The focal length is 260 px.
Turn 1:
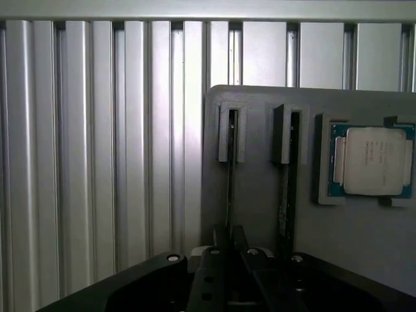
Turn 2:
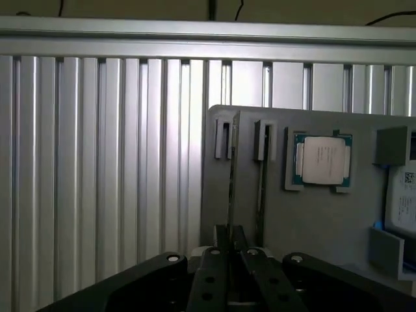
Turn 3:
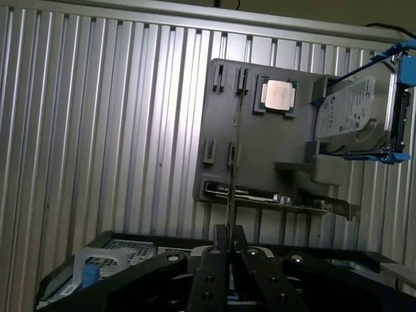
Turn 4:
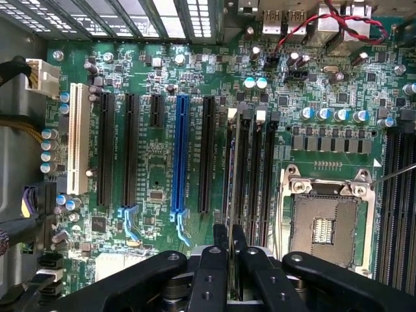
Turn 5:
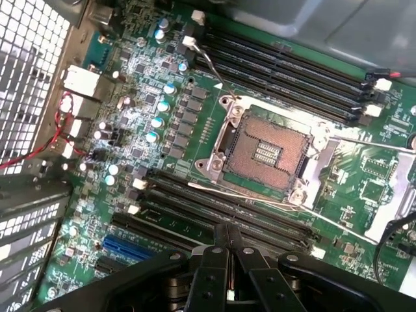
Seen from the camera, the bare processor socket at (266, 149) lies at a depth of 20.8 centimetres.
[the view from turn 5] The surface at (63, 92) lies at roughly 18.8 centimetres from the camera.
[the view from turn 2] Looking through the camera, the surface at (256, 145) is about 22.2 centimetres away.
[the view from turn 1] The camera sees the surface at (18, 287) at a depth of 18.2 centimetres.
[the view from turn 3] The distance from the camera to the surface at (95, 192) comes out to 38.0 centimetres.
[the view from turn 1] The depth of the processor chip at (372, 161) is 15.6 centimetres.
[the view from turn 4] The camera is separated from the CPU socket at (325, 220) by 20.2 centimetres.
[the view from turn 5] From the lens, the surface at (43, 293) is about 22.4 centimetres away.
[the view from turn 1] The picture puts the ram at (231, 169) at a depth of 15.7 centimetres.
